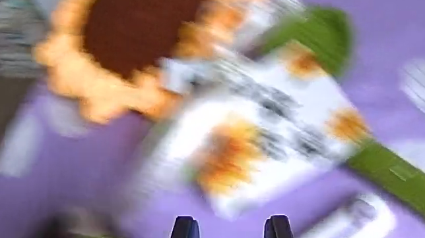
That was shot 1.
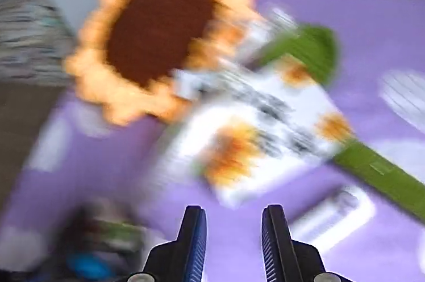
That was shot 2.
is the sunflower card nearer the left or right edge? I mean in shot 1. right
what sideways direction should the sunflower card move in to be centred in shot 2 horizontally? left
